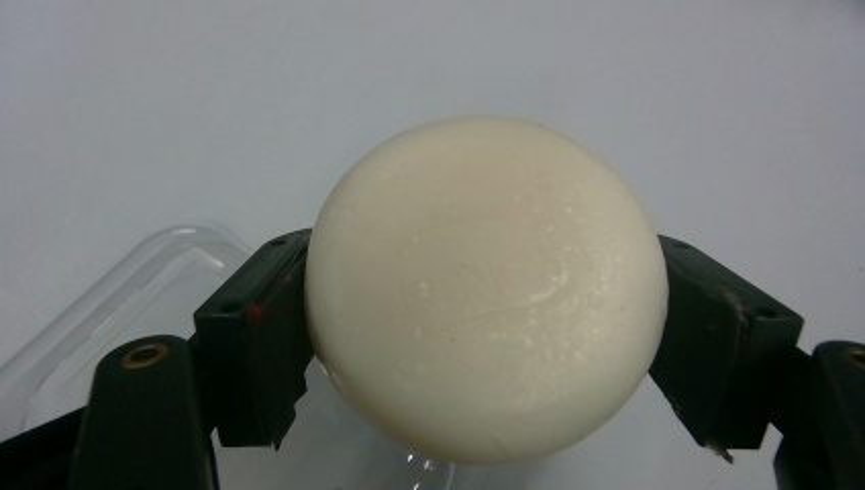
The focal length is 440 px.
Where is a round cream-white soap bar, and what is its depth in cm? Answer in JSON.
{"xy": [488, 274], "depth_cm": 7.2}
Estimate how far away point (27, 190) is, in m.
0.185
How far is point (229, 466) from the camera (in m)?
0.141
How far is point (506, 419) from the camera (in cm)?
6.5
